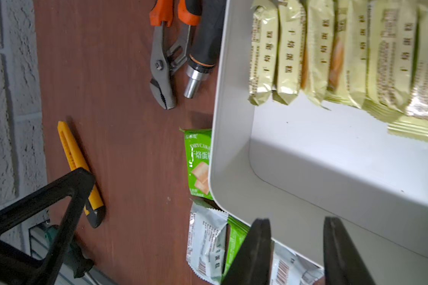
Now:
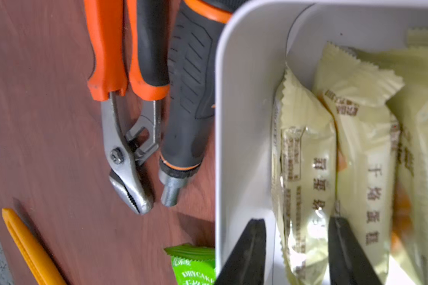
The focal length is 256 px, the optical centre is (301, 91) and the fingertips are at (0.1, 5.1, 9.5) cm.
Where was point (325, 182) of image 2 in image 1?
[271, 45]
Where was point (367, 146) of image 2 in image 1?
[289, 20]
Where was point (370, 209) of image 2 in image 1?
[288, 52]
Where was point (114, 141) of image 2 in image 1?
[159, 55]
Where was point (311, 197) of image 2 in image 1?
[264, 53]
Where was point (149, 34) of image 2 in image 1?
out of view
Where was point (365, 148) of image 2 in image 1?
[288, 20]
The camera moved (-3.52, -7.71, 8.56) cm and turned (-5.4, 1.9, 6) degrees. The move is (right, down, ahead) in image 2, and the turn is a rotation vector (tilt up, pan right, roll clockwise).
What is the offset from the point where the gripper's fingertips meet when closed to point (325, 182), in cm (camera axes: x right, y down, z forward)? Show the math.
Match in image 1: (271, 45)
Lens distortion: small, but non-square pixels can throw off triangulation
Depth by eye ≈ 9.3 cm
Right of the camera ≈ 0.9 cm
Down from the camera ≈ 3.1 cm
Offset = (right, down, depth) - fingertips = (0.9, 3.1, 9.3) - (0.1, 5.1, 9.5) = (0.8, -2.0, -0.2) cm
Between the fingers? no
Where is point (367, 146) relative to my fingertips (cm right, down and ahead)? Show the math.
Match in image 1: (289, 20)
Lens distortion: small, but non-square pixels can throw off triangulation
Depth by eye ≈ 8.3 cm
Right of the camera = (x - centre x) · depth / focal length = (367 - 301) · 8.3 / 256 = 2.1 cm
Down from the camera = (y - centre y) · depth / focal length = (146 - 91) · 8.3 / 256 = 1.8 cm
Offset = (right, down, depth) - fingertips = (2.1, 1.8, 8.3) - (0.1, 5.1, 9.5) = (2.0, -3.3, -1.2) cm
Between the fingers? no
